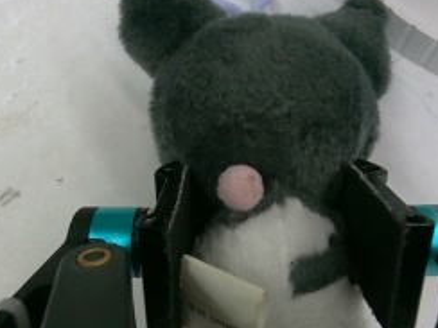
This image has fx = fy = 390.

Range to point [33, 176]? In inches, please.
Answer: 5.8
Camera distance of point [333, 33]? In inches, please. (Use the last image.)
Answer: 3.8
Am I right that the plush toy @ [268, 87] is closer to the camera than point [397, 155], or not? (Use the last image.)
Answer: yes
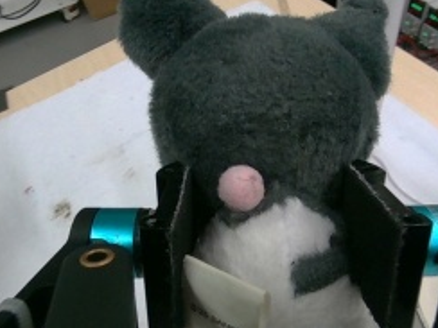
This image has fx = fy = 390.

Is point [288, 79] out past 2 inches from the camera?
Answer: yes
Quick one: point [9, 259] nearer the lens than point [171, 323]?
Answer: no
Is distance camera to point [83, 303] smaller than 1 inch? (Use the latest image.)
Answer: no
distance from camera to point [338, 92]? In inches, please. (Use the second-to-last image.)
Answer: 3.3
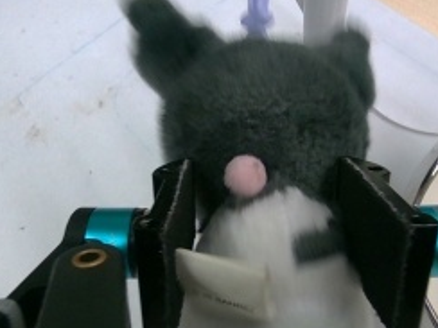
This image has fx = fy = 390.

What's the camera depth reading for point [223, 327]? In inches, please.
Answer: 3.1
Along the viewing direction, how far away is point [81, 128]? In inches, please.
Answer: 11.5
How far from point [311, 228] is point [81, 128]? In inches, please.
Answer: 9.7
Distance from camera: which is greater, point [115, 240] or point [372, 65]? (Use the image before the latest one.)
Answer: point [372, 65]
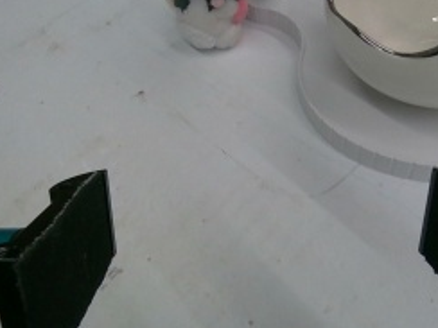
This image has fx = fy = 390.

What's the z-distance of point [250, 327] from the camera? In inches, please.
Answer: 7.4
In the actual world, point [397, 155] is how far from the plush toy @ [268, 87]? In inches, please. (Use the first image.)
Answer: 3.0
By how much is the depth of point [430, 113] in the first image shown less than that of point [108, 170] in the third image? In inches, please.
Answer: 5.3
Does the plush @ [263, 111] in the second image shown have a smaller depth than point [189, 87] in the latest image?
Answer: yes
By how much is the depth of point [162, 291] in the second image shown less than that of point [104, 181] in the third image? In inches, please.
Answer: 7.7
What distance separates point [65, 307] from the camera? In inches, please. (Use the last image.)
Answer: 3.0
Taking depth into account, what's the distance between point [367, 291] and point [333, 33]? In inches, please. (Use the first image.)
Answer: 2.4
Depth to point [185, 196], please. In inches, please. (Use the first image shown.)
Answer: 3.4
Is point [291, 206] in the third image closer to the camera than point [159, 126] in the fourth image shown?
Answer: yes
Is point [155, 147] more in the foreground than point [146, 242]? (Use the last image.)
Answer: no
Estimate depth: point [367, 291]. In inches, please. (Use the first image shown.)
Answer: 3.2
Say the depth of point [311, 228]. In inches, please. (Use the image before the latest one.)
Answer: 3.3
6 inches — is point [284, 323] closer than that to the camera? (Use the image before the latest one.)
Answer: yes
